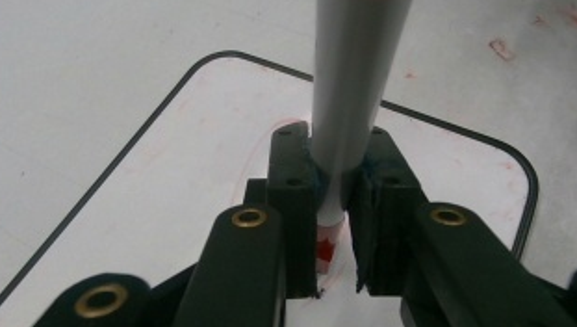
nearer to lens (pixel (156, 296) / pixel (167, 21)):
Pixel (156, 296)
the grey marker at (355, 101) distance to camera:
2.9 inches
pixel (346, 43) z distance from camera:
2.5 inches
proximity winner pixel (149, 173) vs pixel (286, 236):
Pixel (286, 236)
pixel (167, 21)–pixel (346, 43) distance:
7.4 inches
pixel (167, 166) z distance from camera:
6.8 inches
